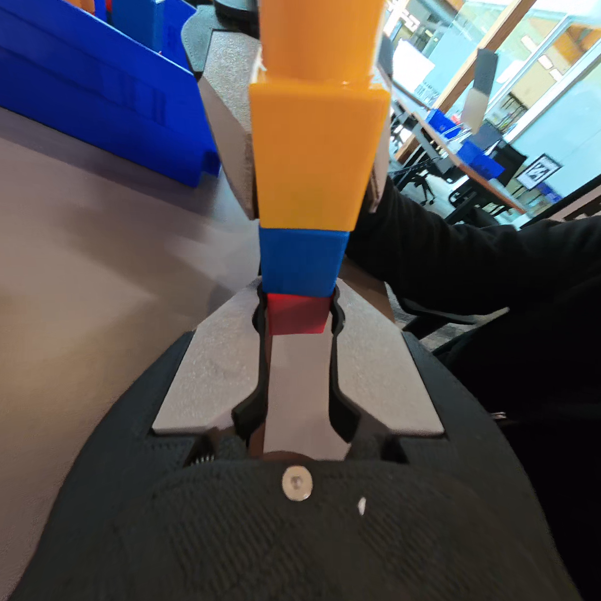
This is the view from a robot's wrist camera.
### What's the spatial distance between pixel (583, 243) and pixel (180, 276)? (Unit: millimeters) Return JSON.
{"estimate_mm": 454}

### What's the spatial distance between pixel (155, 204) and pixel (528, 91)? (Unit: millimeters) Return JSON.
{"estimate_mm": 5814}

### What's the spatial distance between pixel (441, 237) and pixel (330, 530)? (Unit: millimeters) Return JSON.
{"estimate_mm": 374}

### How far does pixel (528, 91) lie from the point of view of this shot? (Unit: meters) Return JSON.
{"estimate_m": 3.831}

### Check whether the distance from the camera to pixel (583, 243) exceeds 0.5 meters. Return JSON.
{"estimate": false}

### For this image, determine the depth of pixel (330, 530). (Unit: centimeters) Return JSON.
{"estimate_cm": 4.3}

